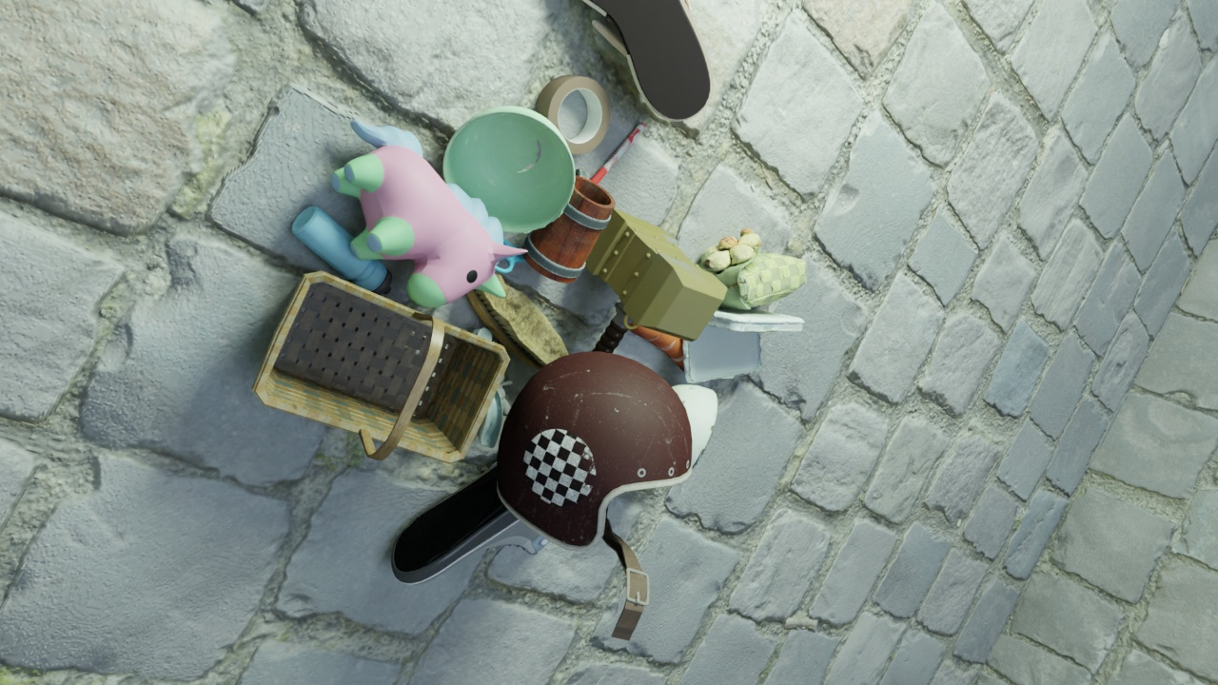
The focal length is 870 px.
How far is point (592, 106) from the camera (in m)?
1.069
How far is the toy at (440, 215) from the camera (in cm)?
95.7
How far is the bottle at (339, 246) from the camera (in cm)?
96.1
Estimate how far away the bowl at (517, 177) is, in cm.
101.1
